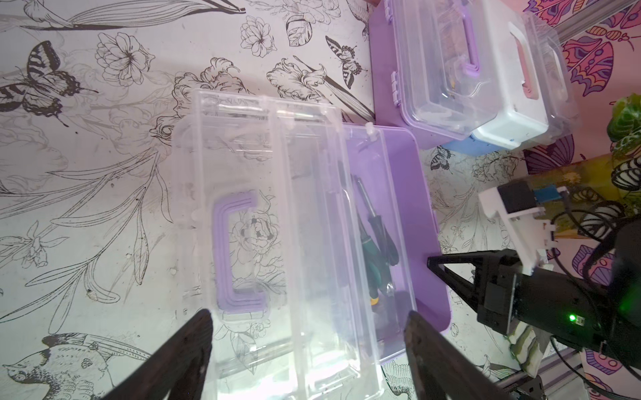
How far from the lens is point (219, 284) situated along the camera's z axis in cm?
26.2

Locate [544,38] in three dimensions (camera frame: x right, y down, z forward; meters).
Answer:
(0.532, -0.335, 0.509)

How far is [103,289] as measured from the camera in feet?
0.720

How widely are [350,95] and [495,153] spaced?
0.446 meters

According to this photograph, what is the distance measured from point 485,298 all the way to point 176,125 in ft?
1.333

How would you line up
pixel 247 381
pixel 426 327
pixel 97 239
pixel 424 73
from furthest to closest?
pixel 424 73 → pixel 247 381 → pixel 97 239 → pixel 426 327

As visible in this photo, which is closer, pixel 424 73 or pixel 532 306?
pixel 532 306

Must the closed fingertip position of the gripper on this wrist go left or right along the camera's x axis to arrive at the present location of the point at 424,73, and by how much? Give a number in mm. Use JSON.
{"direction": "right", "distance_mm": 176}

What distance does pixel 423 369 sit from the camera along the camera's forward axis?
0.082m

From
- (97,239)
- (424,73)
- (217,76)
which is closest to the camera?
(97,239)

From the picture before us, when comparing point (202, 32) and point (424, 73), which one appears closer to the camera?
point (202, 32)

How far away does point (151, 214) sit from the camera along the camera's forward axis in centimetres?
24.8

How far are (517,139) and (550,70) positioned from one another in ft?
0.658

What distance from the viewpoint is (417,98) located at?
342 millimetres

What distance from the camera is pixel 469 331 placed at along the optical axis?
0.415 meters

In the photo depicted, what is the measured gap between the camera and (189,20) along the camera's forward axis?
305mm

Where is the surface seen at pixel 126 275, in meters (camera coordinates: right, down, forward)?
(-0.187, 0.076, 0.228)

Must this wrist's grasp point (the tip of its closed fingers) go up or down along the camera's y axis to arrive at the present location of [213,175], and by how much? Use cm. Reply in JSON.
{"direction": "up", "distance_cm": 7.5}

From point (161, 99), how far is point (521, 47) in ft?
2.129

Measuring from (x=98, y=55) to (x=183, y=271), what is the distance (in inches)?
9.79

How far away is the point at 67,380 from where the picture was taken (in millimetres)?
198

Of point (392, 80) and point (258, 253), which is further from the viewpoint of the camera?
point (392, 80)

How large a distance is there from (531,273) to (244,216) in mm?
325

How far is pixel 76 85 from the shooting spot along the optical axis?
0.793 ft

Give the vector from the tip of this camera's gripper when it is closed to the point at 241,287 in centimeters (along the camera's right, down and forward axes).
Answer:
(-8.3, 5.2, 17.5)

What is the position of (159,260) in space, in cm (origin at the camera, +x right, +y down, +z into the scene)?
(-16.2, 6.5, 24.3)

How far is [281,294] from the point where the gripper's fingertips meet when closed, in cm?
20.8
